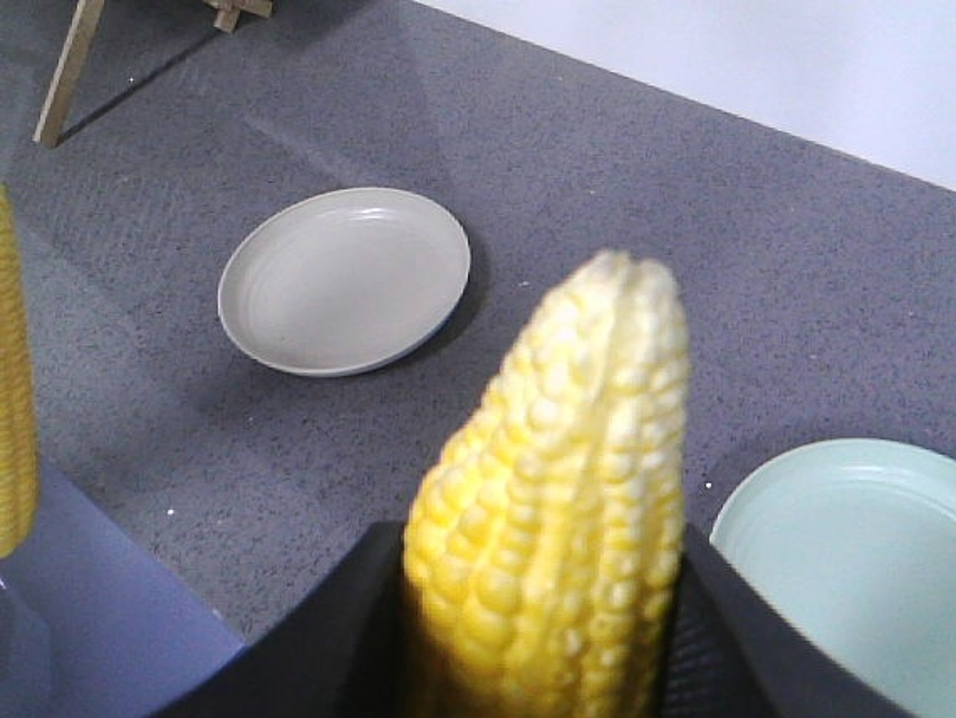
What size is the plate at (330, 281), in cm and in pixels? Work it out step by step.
Actual size ≈ 20.8 cm
Endpoints: (220, 281), (465, 281)
Size in pixels = 465 − 220 = 245 px
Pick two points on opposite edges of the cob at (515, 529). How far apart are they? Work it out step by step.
Actual size ≈ 3.5 cm
Endpoints: (409, 519), (679, 546)
Size in pixels = √((679 − 409)² + (546 − 519)²) = 271 px
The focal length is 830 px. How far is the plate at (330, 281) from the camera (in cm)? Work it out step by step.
Depth = focal length × actual size / size in pixels = 830 × 20.8 / 245 = 70.5 cm
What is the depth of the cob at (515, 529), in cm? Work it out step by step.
Depth = focal length × actual size / size in pixels = 830 × 3.5 / 271 = 10.7 cm
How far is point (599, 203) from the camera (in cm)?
70.8
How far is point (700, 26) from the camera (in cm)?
73.2
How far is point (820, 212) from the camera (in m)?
0.681
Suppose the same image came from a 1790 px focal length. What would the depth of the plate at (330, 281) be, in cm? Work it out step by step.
Depth = focal length × actual size / size in pixels = 1790 × 20.8 / 245 = 152.0 cm
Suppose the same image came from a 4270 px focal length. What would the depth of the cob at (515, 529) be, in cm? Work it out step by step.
Depth = focal length × actual size / size in pixels = 4270 × 3.5 / 271 = 55.1 cm
